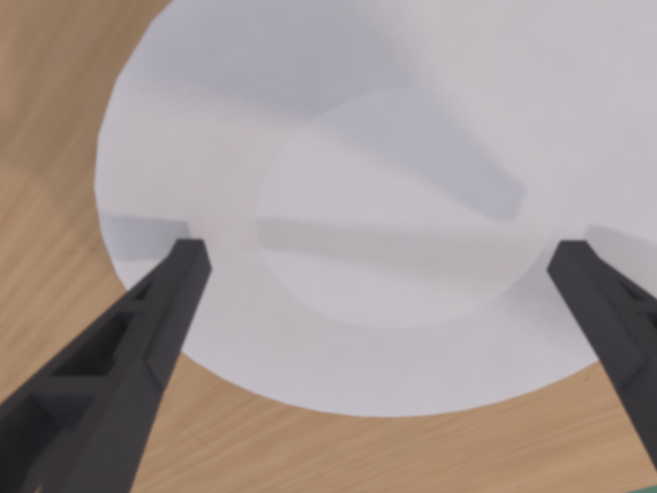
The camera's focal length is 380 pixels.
Q1. distance camera the point at (122, 31)
Measure in inches.
A1. 3.2

Q2. camera distance: the point at (433, 225) less than the point at (96, 289)?
A2. Yes

Q3. How far is it from the plate located at (425, 147) over to the point at (172, 402), in inches?
A3. 6.4

Q4. Compute the depth of the plate located at (425, 147) in camera coordinates. Measure in inches.
A4. 3.6

Q5. Which has the larger depth value, the point at (429, 308) or the point at (507, 96)?
A5. point at (429, 308)

Q6. Distance of the point at (172, 402) from the lens, in inches?
A6. 7.2

Q7. The point at (271, 13) is how far from the camera, in inches?
A7. 2.6

